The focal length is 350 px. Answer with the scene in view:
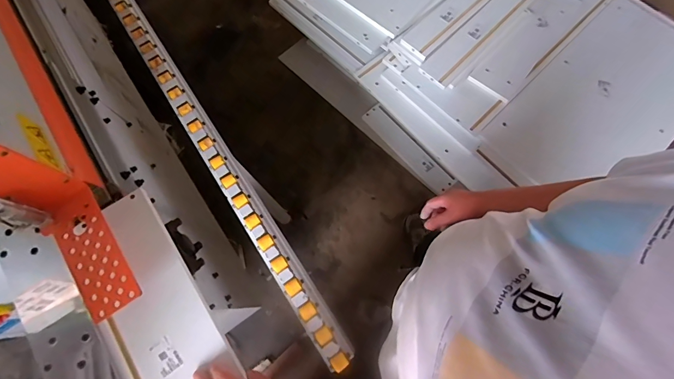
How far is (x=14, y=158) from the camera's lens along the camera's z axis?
20.15 inches

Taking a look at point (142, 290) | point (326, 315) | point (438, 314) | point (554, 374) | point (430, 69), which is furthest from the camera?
point (430, 69)

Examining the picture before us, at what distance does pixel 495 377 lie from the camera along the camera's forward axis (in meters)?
0.24

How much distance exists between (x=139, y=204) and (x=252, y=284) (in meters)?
0.85

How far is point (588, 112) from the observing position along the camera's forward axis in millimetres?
1027

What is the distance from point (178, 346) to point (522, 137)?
3.216ft

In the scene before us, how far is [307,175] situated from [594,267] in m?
1.43

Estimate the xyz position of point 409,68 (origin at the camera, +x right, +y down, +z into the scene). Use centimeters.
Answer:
(22.8, -37.8, 107.8)

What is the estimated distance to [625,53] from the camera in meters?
1.05

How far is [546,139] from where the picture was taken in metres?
1.00

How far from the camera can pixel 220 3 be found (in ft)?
5.97

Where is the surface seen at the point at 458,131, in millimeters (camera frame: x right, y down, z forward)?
(363, -175, 1038)

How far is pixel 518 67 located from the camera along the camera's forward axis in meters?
1.05

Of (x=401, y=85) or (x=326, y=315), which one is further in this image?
(x=401, y=85)

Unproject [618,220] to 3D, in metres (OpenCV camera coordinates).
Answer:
(0.201, 0.022, 0.247)

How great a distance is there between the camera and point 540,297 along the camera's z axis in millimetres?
260

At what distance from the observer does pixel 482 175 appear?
1.01 m

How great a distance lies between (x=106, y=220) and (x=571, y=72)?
1.27m

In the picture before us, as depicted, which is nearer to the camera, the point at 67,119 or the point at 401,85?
the point at 67,119

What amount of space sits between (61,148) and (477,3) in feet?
3.80

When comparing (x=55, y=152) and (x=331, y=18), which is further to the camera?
(x=331, y=18)

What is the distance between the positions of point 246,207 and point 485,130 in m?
0.72

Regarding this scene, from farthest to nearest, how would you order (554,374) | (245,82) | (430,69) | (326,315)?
(245,82)
(430,69)
(326,315)
(554,374)
